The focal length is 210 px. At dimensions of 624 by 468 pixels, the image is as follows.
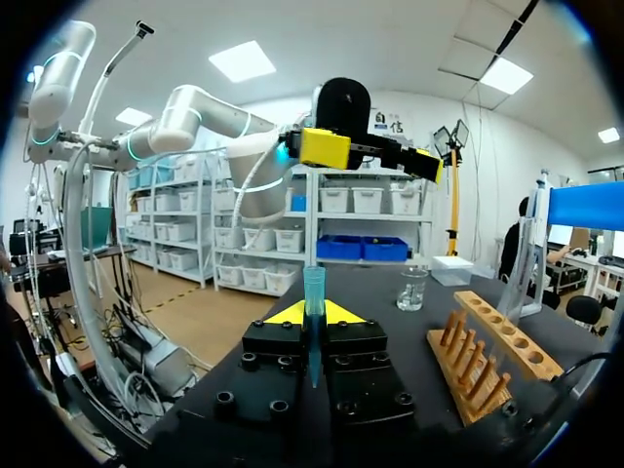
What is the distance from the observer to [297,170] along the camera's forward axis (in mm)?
1936

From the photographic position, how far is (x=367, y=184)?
2.167 m

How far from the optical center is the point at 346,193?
1897 mm

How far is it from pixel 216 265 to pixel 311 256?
1.151 metres

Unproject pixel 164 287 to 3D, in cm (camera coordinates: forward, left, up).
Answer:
(201.6, 193.2, -75.8)

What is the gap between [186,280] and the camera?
236.4 centimetres

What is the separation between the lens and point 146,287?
190.4cm

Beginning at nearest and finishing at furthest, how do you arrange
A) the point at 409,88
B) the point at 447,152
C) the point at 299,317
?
1. the point at 299,317
2. the point at 447,152
3. the point at 409,88

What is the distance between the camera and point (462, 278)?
0.487m

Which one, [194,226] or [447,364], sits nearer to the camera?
[447,364]

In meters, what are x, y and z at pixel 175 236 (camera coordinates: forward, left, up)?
(2.335, 1.926, -0.121)

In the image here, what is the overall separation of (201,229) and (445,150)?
290.4cm

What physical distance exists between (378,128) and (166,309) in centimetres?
311.4

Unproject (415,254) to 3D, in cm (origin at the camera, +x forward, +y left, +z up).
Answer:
(192.5, -102.2, -28.0)

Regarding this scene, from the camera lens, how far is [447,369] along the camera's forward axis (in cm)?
17.5

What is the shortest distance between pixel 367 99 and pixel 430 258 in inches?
76.82

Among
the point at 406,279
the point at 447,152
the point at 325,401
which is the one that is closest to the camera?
the point at 325,401

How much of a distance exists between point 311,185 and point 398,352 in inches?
69.35

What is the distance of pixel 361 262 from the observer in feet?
5.972

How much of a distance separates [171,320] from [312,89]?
3113 millimetres

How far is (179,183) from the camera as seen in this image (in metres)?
2.296

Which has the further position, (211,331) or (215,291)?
(215,291)

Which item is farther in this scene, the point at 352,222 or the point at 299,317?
the point at 352,222
